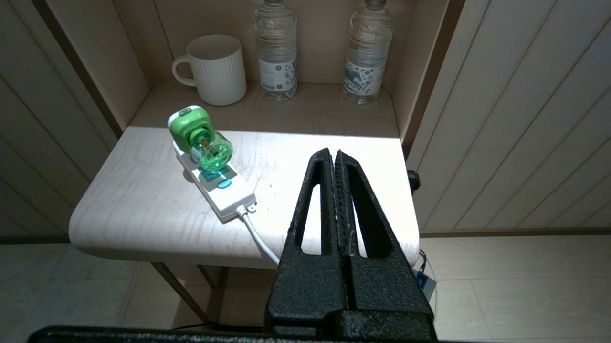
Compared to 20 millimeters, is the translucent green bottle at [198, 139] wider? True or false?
true
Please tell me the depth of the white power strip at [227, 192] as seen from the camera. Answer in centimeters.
The range from the camera to the white power strip at [227, 192] is 43 centimeters.
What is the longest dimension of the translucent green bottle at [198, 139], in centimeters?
The span of the translucent green bottle at [198, 139] along its longest direction is 9 centimeters.
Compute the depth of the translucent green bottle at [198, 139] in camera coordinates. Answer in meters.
The translucent green bottle at [198, 139] appears at a camera distance of 0.41 meters.
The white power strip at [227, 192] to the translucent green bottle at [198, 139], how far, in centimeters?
A straight line from the white power strip at [227, 192] to the translucent green bottle at [198, 139] would be 8 centimeters long.
